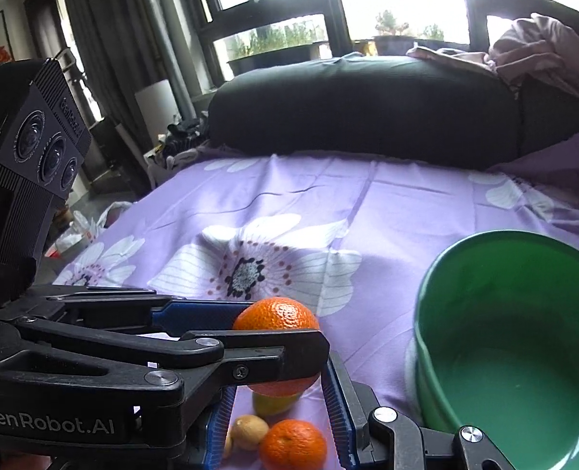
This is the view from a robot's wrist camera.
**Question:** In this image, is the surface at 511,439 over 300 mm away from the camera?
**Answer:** No

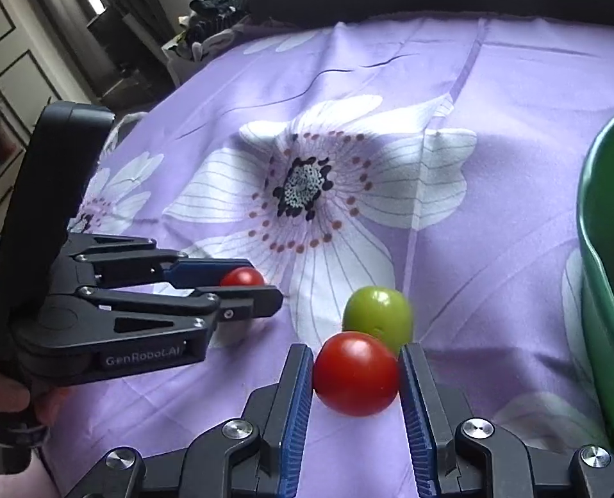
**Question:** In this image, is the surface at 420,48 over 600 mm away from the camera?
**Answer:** No

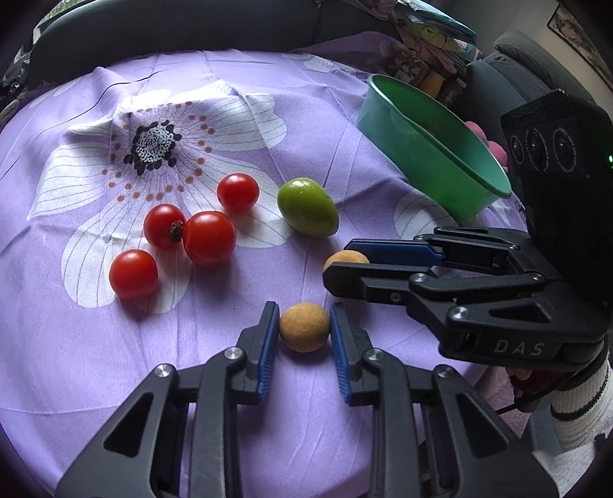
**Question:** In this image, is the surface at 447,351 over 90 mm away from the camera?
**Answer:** No

